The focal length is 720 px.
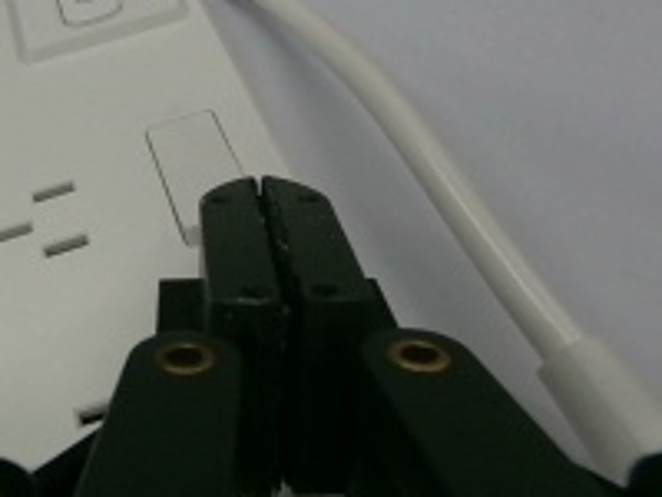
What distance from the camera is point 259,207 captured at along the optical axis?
0.097m

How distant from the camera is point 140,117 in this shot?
13.4cm

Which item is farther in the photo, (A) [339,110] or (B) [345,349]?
(A) [339,110]

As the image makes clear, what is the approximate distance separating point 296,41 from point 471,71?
0.044 metres

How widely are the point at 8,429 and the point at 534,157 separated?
12.0cm

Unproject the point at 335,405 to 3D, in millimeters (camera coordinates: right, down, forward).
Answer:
(0, 17, 79)

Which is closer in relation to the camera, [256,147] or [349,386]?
[349,386]

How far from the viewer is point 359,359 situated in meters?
0.074

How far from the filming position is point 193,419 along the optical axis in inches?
2.47

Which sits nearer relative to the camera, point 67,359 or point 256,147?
point 67,359

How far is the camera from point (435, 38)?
0.186 metres

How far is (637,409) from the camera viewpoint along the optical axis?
0.298ft

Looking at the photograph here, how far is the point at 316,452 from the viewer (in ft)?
0.261

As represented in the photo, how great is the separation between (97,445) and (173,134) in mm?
82

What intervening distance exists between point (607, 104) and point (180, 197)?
0.104 m

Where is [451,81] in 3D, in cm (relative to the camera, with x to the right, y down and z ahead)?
(2.8, -4.0, 17.7)

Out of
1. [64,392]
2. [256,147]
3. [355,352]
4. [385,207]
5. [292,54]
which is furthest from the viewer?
[292,54]

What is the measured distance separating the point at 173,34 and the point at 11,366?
79 millimetres

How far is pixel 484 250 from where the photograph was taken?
0.121 metres

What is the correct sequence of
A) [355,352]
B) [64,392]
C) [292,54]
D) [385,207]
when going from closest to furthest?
1. [355,352]
2. [64,392]
3. [385,207]
4. [292,54]

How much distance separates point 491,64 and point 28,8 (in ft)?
0.362

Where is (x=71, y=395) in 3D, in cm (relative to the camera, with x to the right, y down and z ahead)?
(-3.8, 2.2, 10.2)

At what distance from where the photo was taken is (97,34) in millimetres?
146
